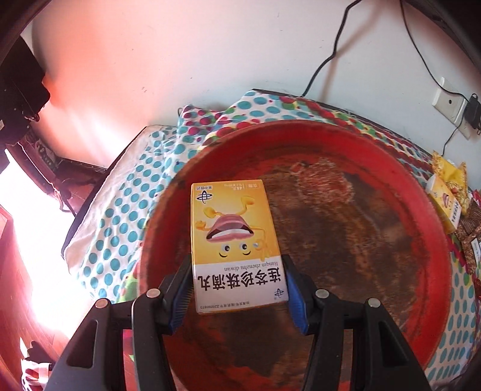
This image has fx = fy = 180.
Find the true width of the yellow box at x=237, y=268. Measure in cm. 5.1cm
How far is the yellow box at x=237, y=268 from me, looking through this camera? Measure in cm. 9.9cm
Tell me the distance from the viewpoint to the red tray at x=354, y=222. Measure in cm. 17.0cm
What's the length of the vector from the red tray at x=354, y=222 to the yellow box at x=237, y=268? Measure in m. 0.146m
